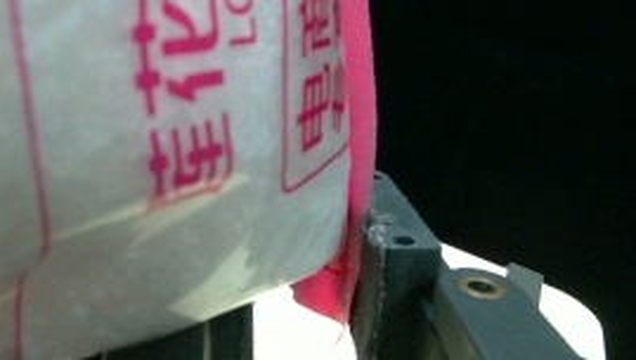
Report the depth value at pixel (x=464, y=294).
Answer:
About 7.5 cm.
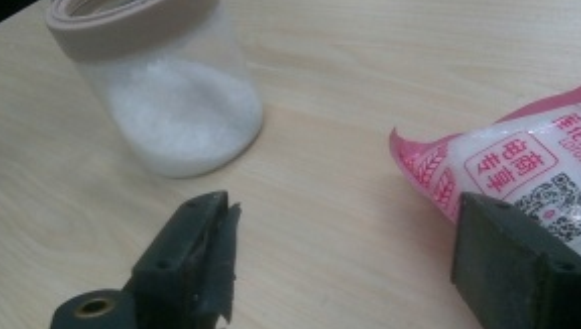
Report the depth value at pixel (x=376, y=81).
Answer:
About 26.8 cm.
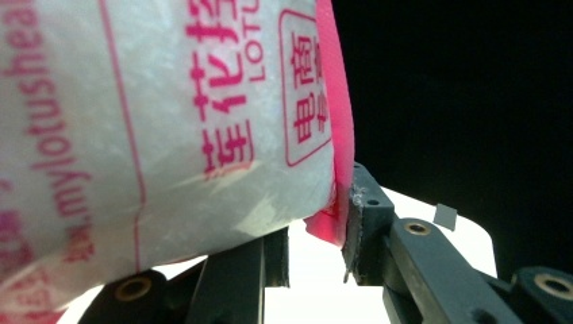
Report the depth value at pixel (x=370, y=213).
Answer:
About 7.6 cm.
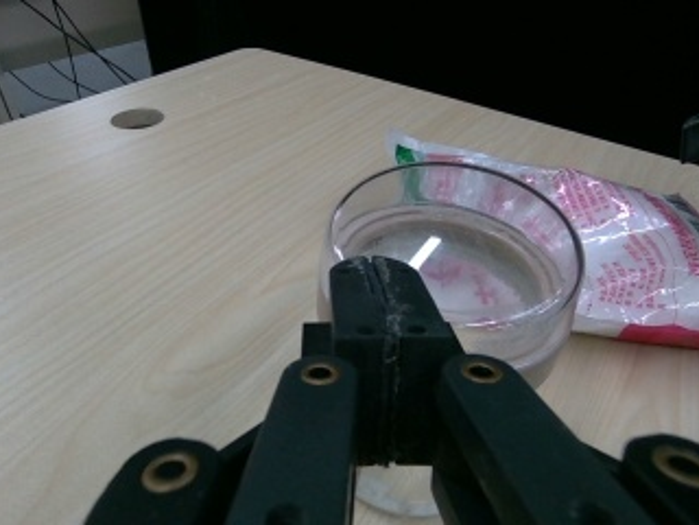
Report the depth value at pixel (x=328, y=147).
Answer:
About 42.3 cm.
